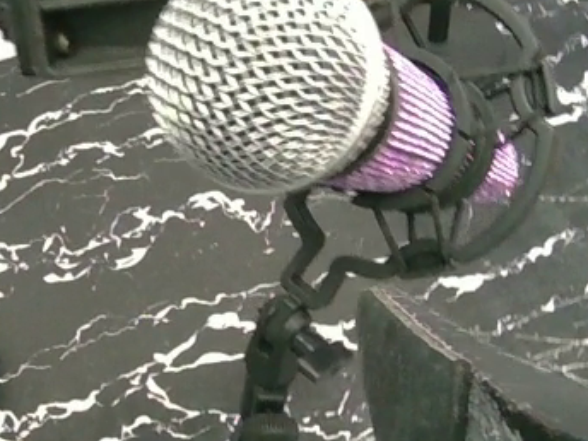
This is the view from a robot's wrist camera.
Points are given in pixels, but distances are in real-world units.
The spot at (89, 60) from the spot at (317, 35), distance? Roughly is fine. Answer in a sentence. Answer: The spot at (317, 35) lies at a distance from the spot at (89, 60) of about 11 centimetres.
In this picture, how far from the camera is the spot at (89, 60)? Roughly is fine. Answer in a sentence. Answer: Relative to the camera, the spot at (89, 60) sits at a depth of 23 centimetres.
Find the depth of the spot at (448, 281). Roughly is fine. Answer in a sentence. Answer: The range from the camera to the spot at (448, 281) is 51 centimetres.
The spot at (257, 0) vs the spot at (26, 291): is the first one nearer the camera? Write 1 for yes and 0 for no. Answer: 1
